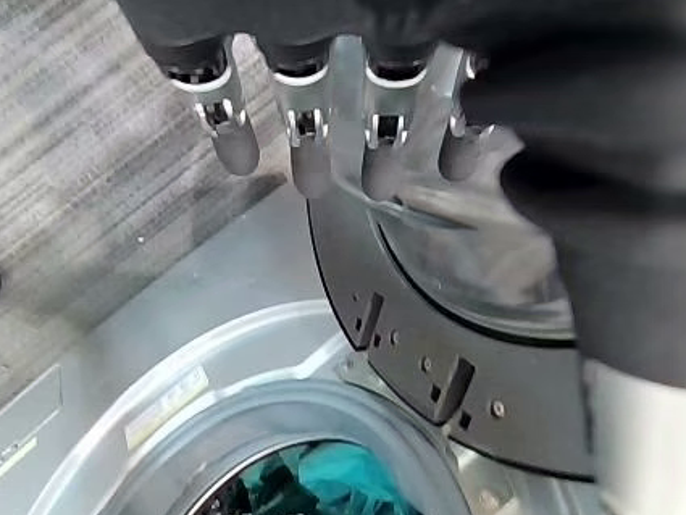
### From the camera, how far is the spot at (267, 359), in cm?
42 cm

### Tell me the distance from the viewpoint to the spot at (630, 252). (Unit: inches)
2 in

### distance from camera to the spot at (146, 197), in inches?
23 in

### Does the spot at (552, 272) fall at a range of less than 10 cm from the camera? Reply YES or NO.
NO

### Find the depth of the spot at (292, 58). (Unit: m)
0.12 m

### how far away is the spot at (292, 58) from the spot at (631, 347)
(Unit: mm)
96 mm

